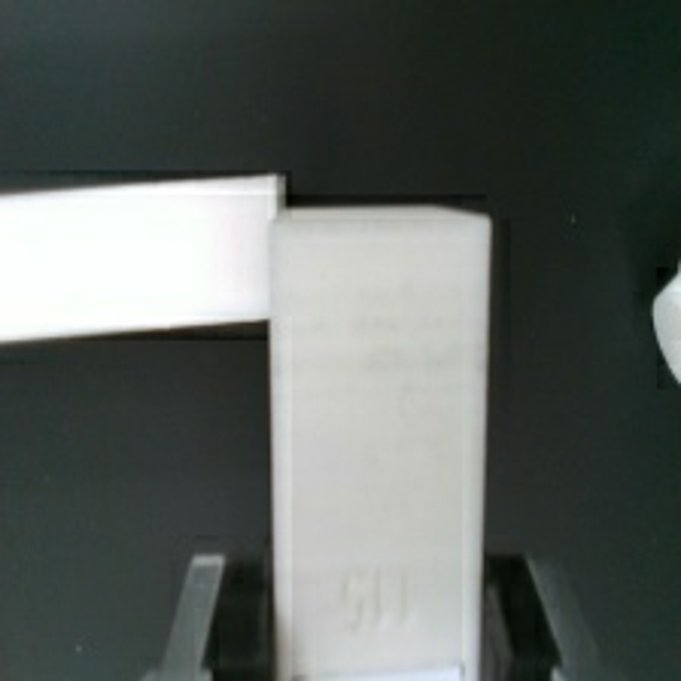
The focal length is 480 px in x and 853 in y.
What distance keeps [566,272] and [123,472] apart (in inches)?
5.81

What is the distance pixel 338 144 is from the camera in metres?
0.149

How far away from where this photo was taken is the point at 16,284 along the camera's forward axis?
118 mm

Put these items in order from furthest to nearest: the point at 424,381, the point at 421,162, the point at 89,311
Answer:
the point at 421,162 > the point at 89,311 > the point at 424,381

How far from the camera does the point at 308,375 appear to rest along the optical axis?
7.5cm

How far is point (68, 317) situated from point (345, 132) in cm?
8.1

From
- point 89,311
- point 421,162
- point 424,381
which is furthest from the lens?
point 421,162

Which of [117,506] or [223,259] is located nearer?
[223,259]

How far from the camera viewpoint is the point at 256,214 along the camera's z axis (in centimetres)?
11.9

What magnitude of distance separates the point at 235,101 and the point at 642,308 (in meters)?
0.135

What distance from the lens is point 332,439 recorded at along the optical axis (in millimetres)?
76

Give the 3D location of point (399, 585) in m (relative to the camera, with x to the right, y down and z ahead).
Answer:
(0.009, 0.023, 0.079)

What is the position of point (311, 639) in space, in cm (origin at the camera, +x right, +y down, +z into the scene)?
(-0.6, 2.8, 7.9)

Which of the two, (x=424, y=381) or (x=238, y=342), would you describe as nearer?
(x=424, y=381)

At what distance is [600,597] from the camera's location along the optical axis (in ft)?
0.542

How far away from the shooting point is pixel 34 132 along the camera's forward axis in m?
0.145

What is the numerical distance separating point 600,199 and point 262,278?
0.354 ft

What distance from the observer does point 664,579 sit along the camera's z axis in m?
0.165

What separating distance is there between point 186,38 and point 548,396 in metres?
0.131

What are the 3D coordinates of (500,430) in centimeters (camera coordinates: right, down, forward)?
(5.1, 1.8, 15.9)

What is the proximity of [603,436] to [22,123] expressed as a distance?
0.192 meters

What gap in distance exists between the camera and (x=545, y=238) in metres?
0.154
